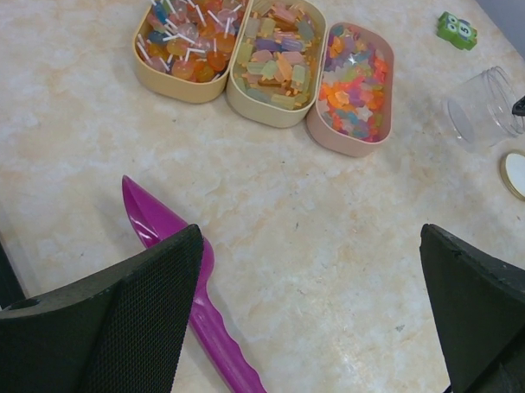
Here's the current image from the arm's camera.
> How far is the fingertip position from the magenta plastic scoop? Report lengths in centimetres.
20.1
